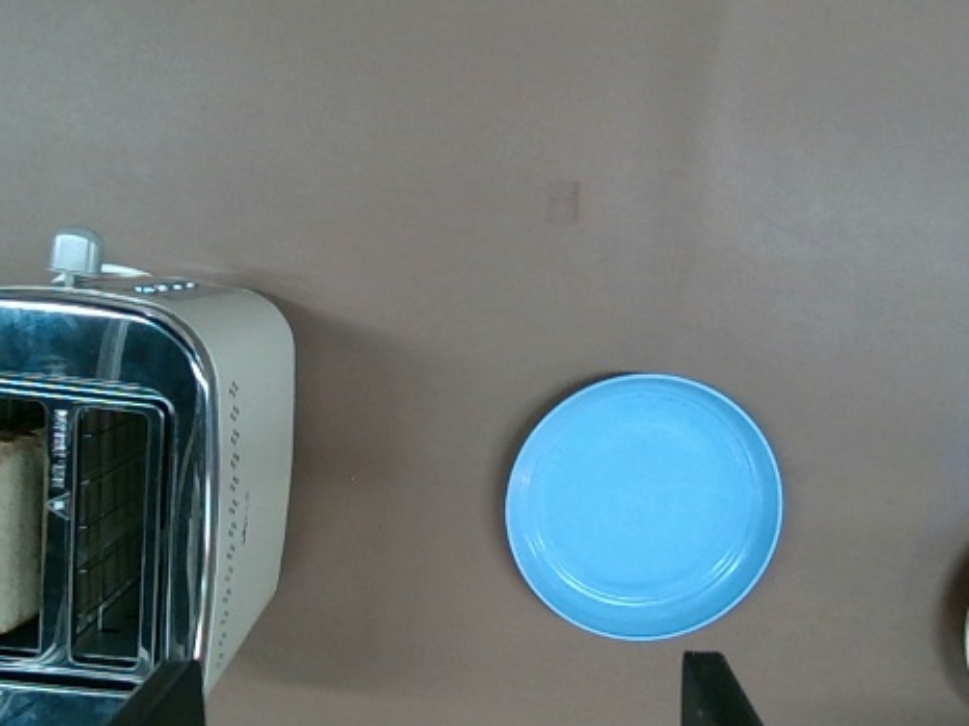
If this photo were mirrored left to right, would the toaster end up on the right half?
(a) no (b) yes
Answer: (b)
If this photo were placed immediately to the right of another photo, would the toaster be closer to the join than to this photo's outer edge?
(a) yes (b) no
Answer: (a)
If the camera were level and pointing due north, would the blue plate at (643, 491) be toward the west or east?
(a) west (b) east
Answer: (b)
